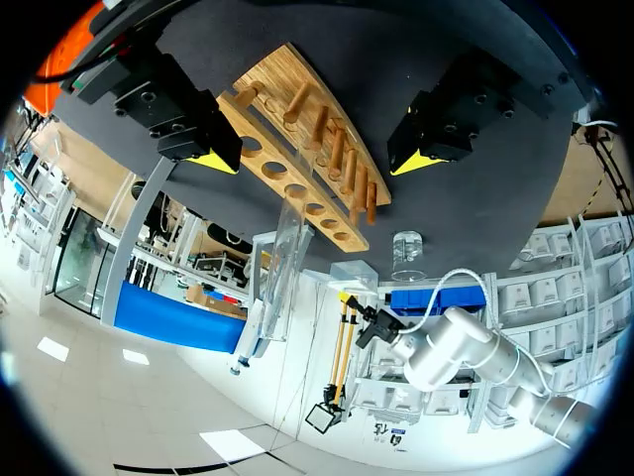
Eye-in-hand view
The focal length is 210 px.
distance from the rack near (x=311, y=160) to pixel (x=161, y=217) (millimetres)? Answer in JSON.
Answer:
{"value_mm": 1203}
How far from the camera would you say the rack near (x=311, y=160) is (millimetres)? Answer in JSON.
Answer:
{"value_mm": 200}
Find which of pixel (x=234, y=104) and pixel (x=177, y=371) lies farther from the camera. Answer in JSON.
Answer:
{"value": "pixel (x=177, y=371)"}
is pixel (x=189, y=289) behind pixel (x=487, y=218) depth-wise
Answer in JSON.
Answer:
{"value": true}
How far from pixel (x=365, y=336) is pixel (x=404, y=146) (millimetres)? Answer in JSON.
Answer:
{"value_mm": 482}
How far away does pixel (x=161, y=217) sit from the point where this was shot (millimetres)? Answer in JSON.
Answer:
{"value_mm": 995}
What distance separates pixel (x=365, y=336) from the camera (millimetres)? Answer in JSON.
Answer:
{"value_mm": 469}
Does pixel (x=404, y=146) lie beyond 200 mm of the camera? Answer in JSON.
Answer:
{"value": false}
